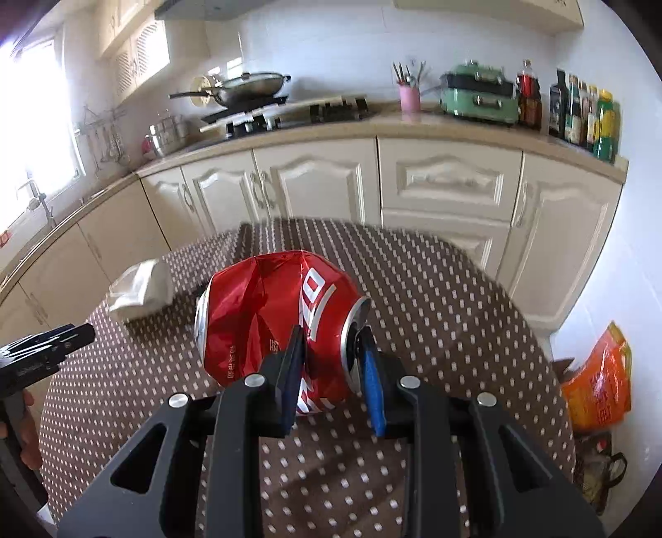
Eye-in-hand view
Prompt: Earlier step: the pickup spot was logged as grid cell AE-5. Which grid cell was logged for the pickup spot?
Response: Grid cell AE-5

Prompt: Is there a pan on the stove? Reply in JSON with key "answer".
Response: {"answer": "yes"}

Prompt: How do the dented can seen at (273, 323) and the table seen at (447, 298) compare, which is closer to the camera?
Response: The dented can

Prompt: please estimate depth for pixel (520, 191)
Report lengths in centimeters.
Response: 53.8 cm

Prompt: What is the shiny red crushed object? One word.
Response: Can

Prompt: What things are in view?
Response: A crushed can, a crumpled white item, a polka-dot tablecloth, a pan, a stove, bottles, cabinets, an orange bag and black grippers are in view.

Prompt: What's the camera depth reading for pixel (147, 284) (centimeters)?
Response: 22.5 cm

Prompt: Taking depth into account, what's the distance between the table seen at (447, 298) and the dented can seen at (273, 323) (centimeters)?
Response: 15.6 cm

